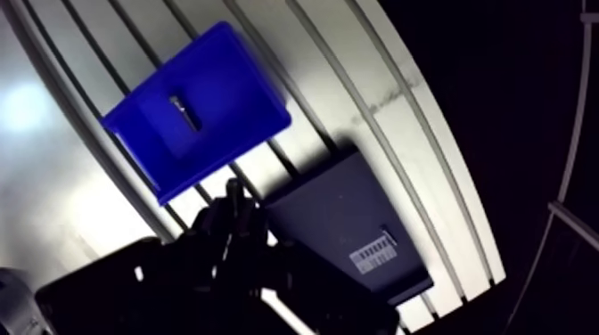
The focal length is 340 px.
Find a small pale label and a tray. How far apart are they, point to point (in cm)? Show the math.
Small pale label: at (374, 251), depth ≈ 40.0 cm
Tray: at (356, 227), depth ≈ 38.8 cm
Offset across the image ≈ 4.1 cm
Depth offset = 40.0 - 38.8 = 1.2 cm
Total distance = sqrt(offset across the image^2 + depth offset^2) = sqrt(4.1^2 + 1.2^2) = 4.3 cm
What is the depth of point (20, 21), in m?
0.297
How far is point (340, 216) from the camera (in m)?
0.382
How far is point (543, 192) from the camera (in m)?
1.421
